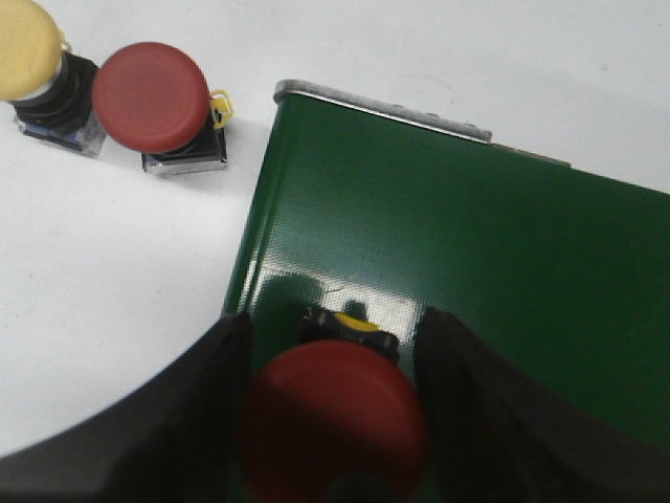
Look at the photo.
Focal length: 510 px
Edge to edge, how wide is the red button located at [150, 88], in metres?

0.038

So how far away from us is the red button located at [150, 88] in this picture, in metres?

0.176

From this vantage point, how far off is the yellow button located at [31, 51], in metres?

0.175

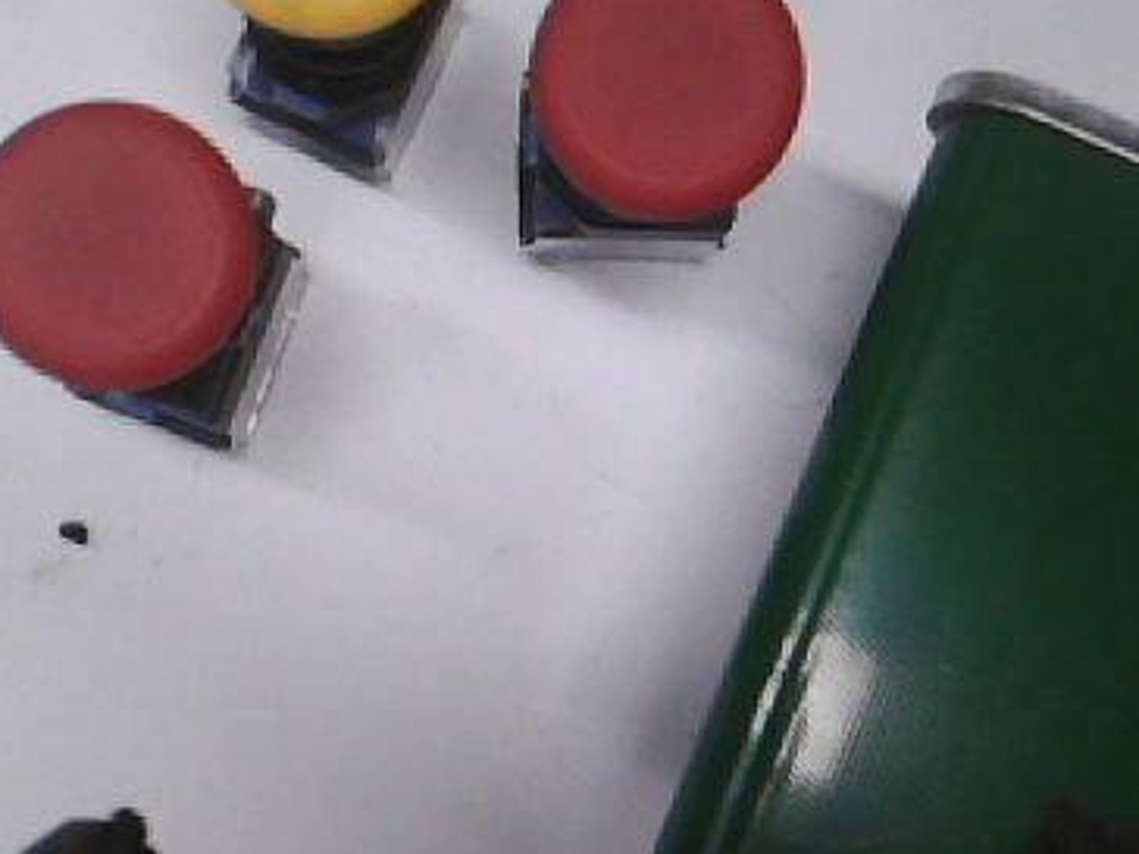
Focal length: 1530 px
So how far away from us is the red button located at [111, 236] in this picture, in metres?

0.207

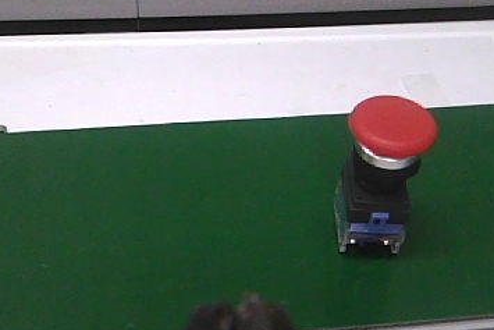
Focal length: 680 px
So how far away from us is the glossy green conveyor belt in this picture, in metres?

0.339

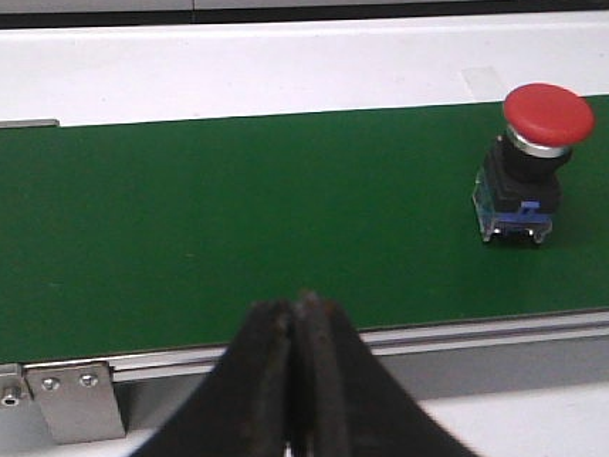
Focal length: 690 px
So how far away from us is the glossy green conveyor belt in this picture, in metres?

0.337

